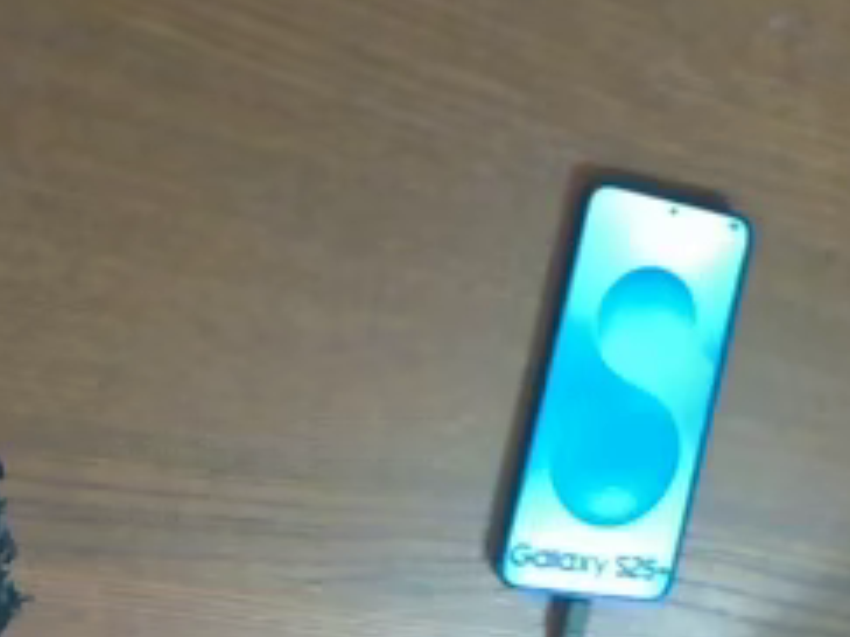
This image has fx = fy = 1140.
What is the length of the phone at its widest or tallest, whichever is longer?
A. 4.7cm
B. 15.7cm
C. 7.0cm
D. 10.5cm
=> B. 15.7cm
